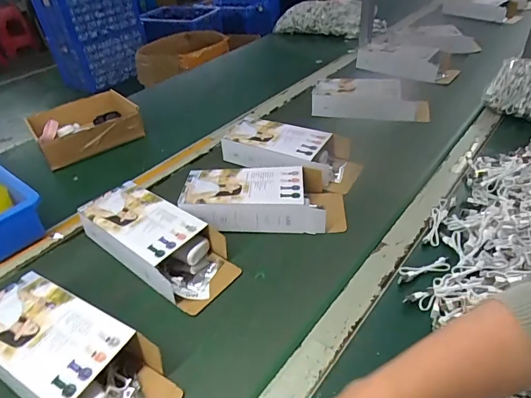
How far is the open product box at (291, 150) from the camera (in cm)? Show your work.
Edge pixels: (221, 143), (361, 170)
True span: about 26.6 cm
Span in the image = sqrt((361 - 221)^2 + (170 - 143)^2) = 143 px
Focal length: about 390 px
Depth = focal length * true span / span in the image = 390 * 26.6 / 143 = 72.5 cm
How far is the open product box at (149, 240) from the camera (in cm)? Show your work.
Edge pixels: (102, 195), (223, 290)
True span: about 22.7 cm
Span in the image = sqrt((223 - 102)^2 + (290 - 195)^2) = 154 px
Depth = focal length * true span / span in the image = 390 * 22.7 / 154 = 57.5 cm
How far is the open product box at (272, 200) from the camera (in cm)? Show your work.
Edge pixels: (177, 199), (343, 199)
True span: about 26.6 cm
Span in the image = 343 - 177 = 166 px
Depth = focal length * true span / span in the image = 390 * 26.6 / 166 = 62.5 cm
